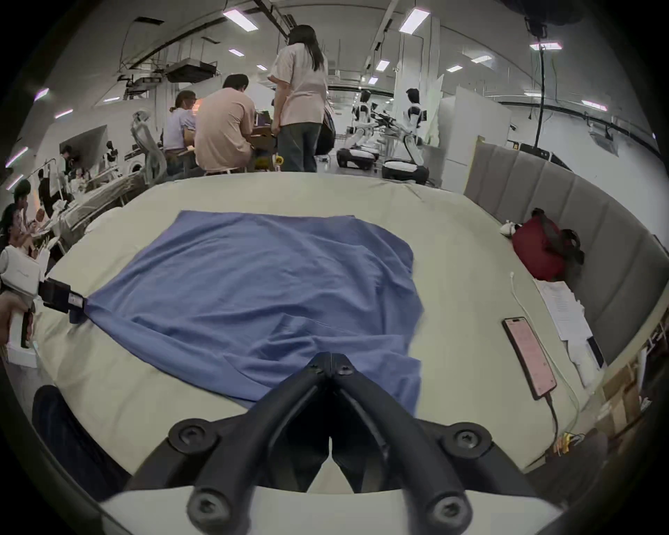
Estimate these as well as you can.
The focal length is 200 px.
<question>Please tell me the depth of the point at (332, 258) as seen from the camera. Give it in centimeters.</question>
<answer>Close to 35.3 centimeters.</answer>
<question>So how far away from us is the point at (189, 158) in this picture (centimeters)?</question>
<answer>Roughly 123.1 centimeters.</answer>
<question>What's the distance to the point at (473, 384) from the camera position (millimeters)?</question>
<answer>About 192 millimeters from the camera.</answer>
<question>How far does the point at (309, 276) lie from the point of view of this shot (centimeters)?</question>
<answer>Around 31.8 centimeters.</answer>
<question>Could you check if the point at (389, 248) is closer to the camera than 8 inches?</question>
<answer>No</answer>
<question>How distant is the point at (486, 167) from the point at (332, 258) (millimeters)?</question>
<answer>About 978 millimeters apart.</answer>
